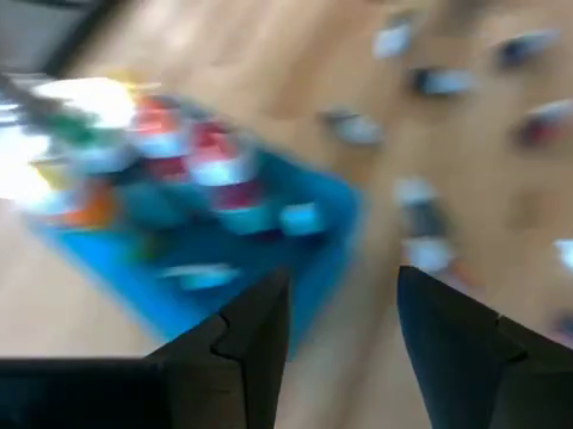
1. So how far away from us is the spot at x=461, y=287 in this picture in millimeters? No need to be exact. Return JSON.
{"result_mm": 246}
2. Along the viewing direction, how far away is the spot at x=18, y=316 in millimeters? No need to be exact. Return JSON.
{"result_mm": 317}
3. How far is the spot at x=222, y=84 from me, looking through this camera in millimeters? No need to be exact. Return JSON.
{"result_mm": 383}
